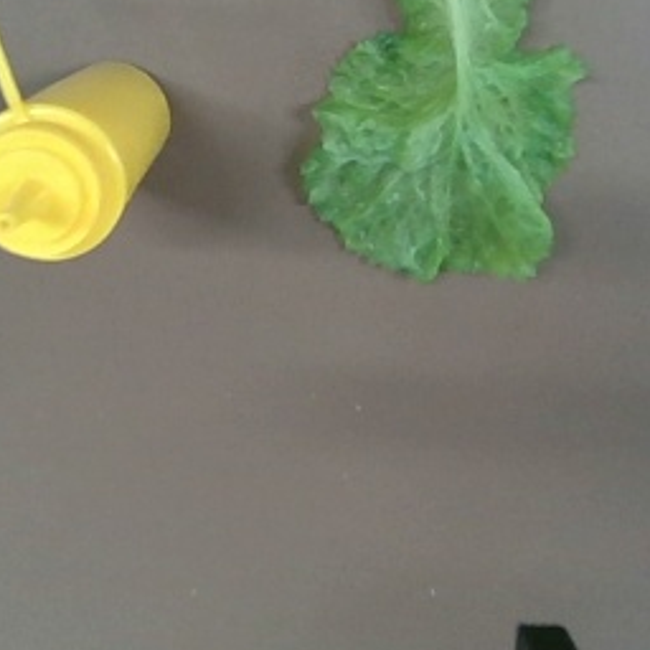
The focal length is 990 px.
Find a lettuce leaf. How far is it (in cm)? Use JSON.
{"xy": [443, 120], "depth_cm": 40.3}
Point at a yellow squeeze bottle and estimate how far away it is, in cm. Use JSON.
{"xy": [54, 168], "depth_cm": 27.7}
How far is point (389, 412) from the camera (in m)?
0.464
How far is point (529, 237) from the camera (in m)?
0.423
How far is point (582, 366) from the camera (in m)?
0.460
